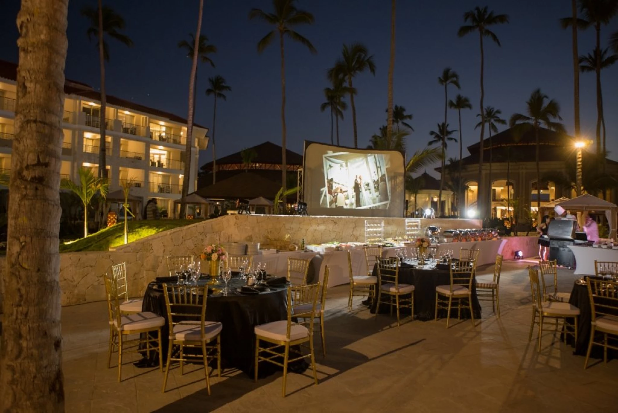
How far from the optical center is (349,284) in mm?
10422

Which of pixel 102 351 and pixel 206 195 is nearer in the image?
pixel 102 351

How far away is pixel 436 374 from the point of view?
470cm

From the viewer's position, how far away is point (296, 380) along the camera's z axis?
14.8ft

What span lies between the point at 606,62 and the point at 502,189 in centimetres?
1528

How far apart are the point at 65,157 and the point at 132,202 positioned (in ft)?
19.6

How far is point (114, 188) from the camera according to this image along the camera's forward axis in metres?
28.1

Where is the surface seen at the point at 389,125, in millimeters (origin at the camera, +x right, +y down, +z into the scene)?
(3456, -3444, 18719)

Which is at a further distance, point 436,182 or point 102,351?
point 436,182

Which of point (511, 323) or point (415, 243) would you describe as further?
point (415, 243)

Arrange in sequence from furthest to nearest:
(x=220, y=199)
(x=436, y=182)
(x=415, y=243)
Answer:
(x=436, y=182), (x=220, y=199), (x=415, y=243)

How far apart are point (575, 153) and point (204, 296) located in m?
31.5

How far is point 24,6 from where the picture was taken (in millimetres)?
2508

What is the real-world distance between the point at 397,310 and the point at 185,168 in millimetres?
12774

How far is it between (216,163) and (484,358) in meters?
41.3

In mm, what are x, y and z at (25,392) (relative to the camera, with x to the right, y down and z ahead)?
(-1594, 1047, 2467)

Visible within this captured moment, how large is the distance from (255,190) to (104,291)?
7.62 metres

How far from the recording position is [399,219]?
612 inches

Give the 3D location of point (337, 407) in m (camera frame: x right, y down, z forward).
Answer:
(0.25, 1.77, 3.86)

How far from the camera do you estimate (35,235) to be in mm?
2461

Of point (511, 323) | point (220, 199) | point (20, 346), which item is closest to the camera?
point (20, 346)

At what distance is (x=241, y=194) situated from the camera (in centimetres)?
1520

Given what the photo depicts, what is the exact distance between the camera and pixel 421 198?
4053 centimetres
